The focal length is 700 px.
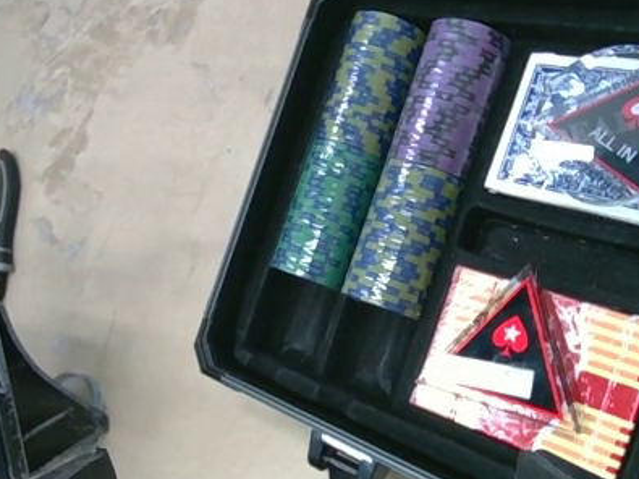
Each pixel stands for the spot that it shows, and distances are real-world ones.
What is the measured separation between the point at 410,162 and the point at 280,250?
7.7 centimetres

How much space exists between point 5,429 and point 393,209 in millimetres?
237

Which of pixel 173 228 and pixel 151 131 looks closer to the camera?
pixel 173 228

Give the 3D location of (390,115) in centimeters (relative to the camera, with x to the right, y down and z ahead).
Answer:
(3.5, -6.0, 34.6)

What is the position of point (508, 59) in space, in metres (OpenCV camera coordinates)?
(0.087, -0.083, 0.328)

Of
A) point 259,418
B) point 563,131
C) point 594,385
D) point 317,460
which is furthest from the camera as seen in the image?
point 259,418

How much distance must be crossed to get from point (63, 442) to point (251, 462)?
0.121 metres

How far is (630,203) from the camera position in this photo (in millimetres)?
274

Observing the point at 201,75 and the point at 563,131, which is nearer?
the point at 563,131

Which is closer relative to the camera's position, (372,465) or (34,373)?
(372,465)

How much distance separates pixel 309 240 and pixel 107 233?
21.1 centimetres

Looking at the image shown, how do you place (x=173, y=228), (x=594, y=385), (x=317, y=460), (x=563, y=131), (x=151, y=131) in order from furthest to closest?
(x=151, y=131), (x=173, y=228), (x=317, y=460), (x=563, y=131), (x=594, y=385)

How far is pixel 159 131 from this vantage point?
0.490 meters

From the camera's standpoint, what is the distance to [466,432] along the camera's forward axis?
295 mm

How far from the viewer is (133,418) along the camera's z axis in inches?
17.44

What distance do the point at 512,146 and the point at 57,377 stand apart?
0.350 m

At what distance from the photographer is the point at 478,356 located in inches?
11.53

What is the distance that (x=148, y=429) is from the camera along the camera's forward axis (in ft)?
1.423

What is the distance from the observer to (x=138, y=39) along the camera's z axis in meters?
0.525

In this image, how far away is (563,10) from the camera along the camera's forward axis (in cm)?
30.1

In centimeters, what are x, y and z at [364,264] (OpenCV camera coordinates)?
(2.1, 1.2, 32.0)

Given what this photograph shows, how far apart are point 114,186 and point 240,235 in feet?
0.599

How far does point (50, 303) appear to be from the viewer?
51.5 cm
